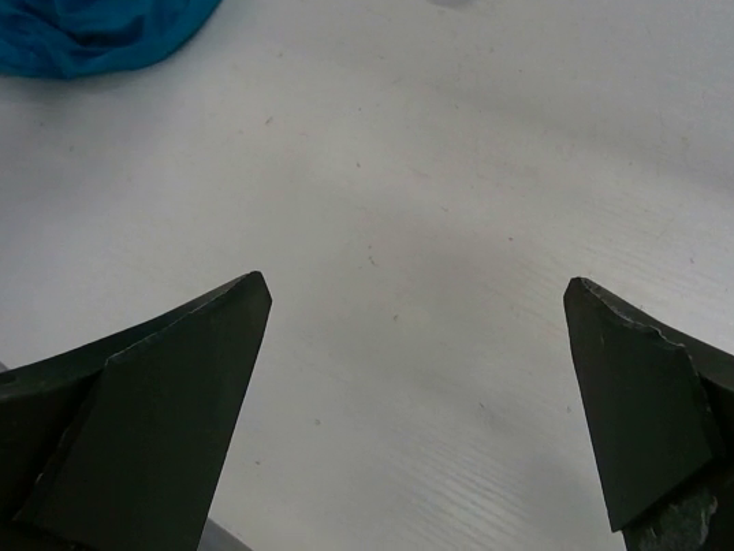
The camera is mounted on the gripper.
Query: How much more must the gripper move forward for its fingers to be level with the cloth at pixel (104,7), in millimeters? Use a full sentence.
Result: In the pointing direction, the distance still to close between the jaws and the cloth at pixel (104,7) is 266 millimeters.
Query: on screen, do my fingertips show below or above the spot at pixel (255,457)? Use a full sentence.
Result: The fingertips appear above the spot at pixel (255,457) in the 2D image.
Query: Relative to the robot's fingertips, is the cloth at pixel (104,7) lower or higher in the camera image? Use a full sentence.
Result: In the camera image, the cloth at pixel (104,7) appears higher than the robot's fingertips.
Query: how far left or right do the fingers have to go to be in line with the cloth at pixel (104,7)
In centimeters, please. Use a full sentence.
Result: The side-to-side move that centers the gripper on the cloth at pixel (104,7) is 22.5 centimeters left.
